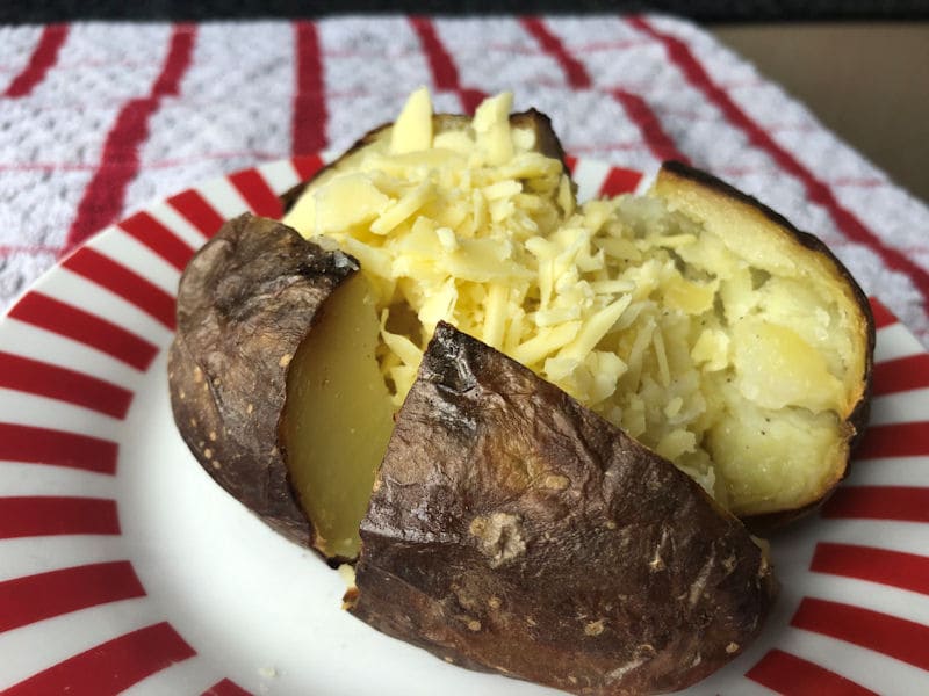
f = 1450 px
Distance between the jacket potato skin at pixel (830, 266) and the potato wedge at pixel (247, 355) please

4.1 inches

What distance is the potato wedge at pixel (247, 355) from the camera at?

9.6 inches

